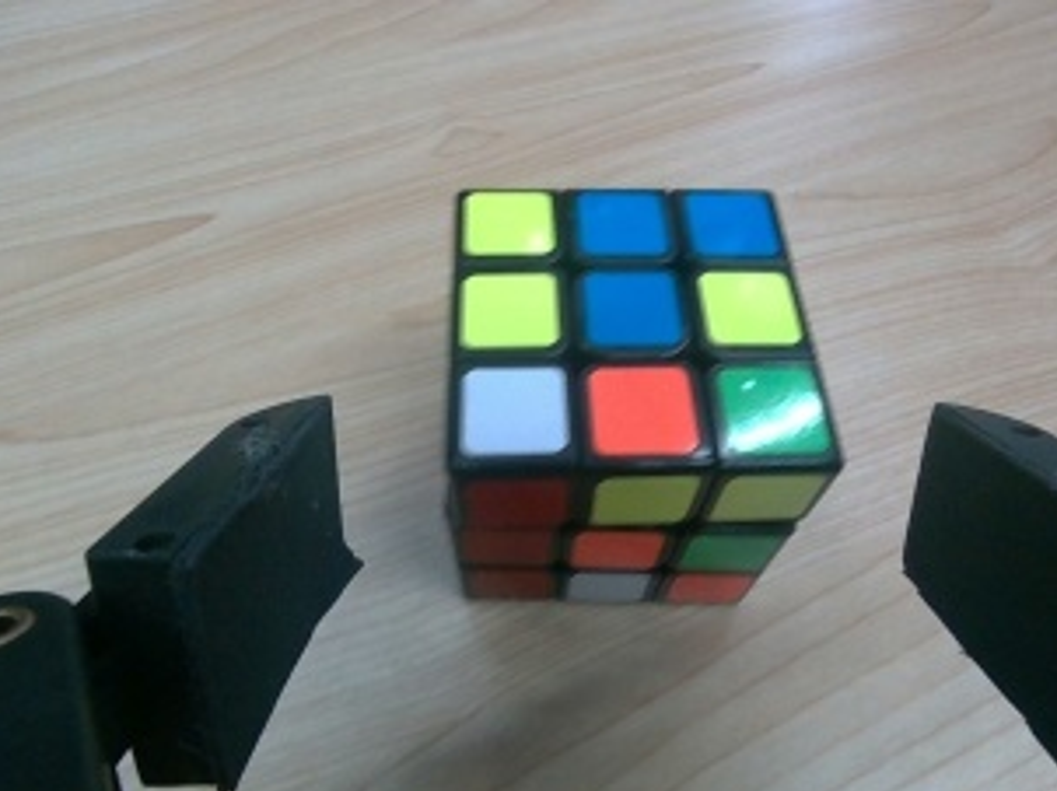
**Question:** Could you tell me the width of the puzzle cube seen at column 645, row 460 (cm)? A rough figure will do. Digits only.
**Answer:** 6

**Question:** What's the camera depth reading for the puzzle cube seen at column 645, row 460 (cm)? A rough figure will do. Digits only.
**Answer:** 11

